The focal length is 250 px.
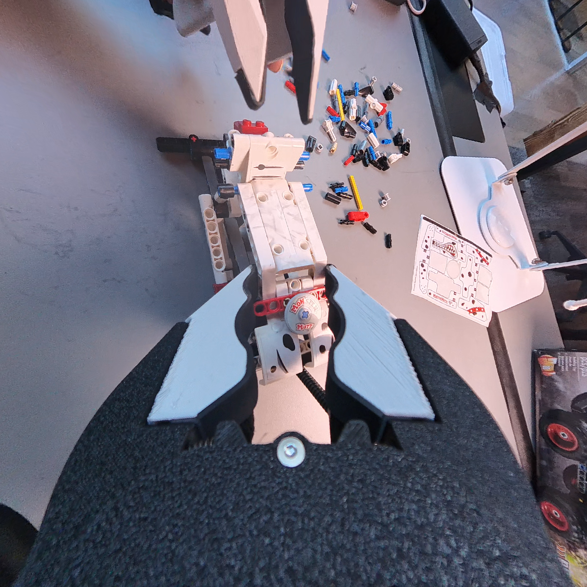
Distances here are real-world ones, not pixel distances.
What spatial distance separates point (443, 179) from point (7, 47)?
0.441 meters

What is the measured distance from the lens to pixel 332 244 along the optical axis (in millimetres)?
253

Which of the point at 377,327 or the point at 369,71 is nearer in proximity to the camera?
the point at 377,327

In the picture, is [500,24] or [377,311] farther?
[500,24]

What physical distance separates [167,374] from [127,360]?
12.7 centimetres

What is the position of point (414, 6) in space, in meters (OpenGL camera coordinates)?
(0.188, 0.448, -0.384)

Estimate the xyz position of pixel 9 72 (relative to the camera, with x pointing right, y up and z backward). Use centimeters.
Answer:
(-19.8, 15.4, -17.2)

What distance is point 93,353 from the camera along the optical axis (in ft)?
0.537

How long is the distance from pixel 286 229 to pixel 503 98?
55.33 inches

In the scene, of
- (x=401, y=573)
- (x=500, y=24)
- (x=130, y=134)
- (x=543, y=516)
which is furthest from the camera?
(x=500, y=24)

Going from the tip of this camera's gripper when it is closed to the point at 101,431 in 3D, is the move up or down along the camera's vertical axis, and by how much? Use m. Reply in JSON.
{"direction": "down", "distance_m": 0.047}

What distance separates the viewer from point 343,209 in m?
0.266

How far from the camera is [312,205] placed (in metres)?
0.251

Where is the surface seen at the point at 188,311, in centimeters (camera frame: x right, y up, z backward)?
(-8.1, -1.4, -19.0)

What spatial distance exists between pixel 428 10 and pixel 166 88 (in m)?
0.445

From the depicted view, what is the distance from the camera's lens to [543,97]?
2228 millimetres

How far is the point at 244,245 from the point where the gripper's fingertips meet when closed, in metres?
0.037

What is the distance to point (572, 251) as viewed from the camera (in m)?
1.681

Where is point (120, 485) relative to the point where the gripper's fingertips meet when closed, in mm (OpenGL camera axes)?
(-35, -53, 103)

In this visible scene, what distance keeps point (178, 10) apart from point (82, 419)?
24.1 centimetres

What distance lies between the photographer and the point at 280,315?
0.140m

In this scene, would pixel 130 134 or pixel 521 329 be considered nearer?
pixel 130 134

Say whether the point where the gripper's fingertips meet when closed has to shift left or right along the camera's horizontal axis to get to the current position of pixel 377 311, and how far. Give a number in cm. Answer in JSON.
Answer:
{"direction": "right", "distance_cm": 3.4}

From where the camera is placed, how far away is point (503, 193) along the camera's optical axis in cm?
37.9

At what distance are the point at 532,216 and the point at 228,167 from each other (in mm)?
2503

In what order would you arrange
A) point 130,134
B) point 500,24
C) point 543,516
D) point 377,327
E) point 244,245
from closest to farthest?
point 377,327 → point 244,245 → point 130,134 → point 543,516 → point 500,24

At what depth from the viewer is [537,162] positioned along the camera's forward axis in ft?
4.879
